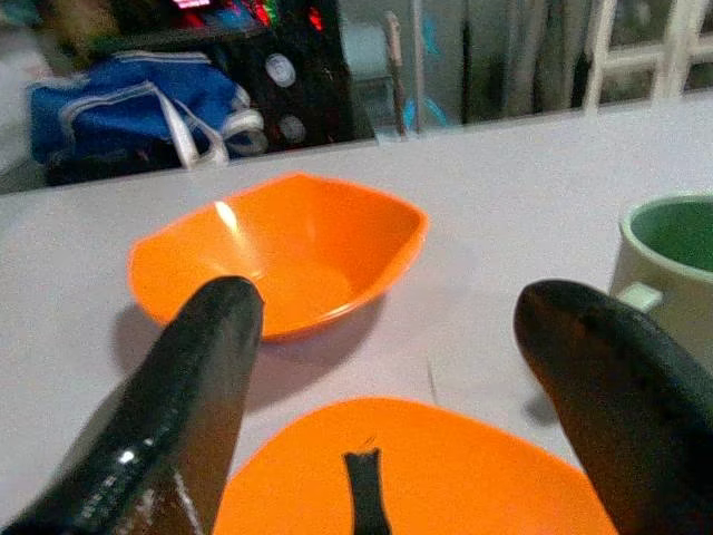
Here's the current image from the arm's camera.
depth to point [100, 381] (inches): 11
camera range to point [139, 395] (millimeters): 60
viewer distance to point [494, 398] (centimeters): 24
